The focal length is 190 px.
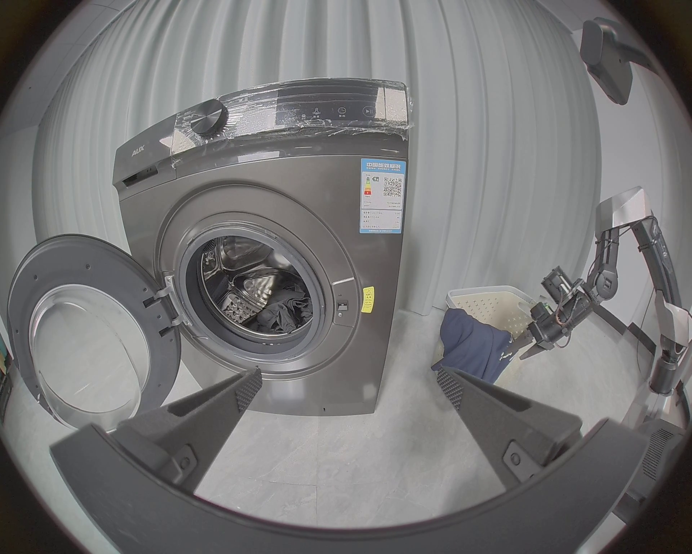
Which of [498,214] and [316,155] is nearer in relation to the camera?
[316,155]

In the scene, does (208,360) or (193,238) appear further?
(208,360)

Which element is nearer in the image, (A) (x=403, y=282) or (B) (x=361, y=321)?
(B) (x=361, y=321)

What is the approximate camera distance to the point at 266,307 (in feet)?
1.833

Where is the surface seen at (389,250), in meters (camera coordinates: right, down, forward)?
(0.071, -0.043, 0.300)

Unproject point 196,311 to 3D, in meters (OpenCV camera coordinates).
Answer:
(-0.344, 0.081, 0.358)

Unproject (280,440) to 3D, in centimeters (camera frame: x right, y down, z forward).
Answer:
(-20.9, 52.6, 45.8)

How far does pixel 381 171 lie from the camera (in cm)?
24.6

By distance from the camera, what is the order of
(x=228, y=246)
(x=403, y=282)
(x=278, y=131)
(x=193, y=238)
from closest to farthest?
(x=278, y=131)
(x=193, y=238)
(x=228, y=246)
(x=403, y=282)

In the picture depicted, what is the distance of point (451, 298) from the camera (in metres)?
0.581

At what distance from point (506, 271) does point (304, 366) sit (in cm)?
127.5

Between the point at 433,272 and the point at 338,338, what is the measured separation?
28.78 inches

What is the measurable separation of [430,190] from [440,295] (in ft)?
1.971

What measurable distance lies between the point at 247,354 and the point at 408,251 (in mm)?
844

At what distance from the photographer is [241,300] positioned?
0.654m

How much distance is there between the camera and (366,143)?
0.229 m

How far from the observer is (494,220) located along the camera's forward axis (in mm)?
830

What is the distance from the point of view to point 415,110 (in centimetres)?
65.4

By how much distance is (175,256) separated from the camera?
298 mm

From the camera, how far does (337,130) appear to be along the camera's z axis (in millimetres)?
213

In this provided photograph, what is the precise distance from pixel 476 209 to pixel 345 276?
2.817 ft

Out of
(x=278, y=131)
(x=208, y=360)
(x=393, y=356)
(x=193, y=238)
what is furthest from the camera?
(x=393, y=356)

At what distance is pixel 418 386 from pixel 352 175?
0.755 metres
